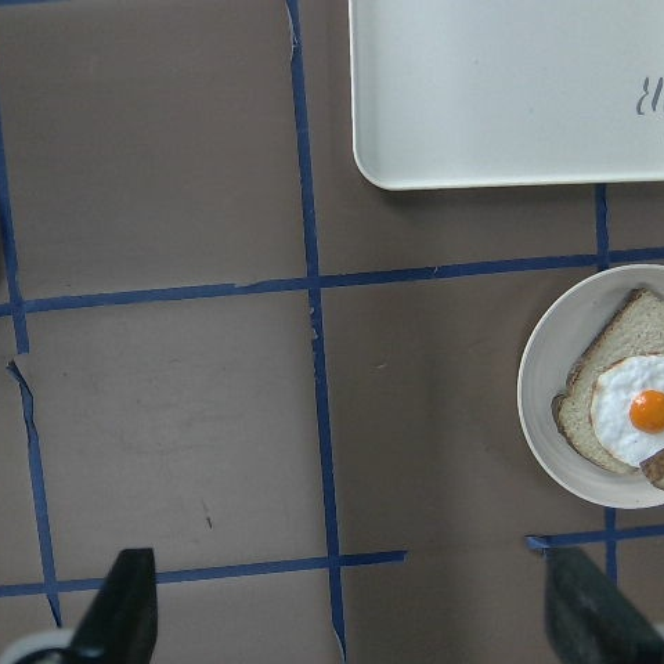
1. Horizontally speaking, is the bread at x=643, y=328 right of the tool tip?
Yes.
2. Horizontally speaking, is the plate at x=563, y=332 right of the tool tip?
Yes.
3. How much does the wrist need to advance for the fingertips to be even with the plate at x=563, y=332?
14.6 in.
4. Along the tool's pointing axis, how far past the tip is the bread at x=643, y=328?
14.1 in.
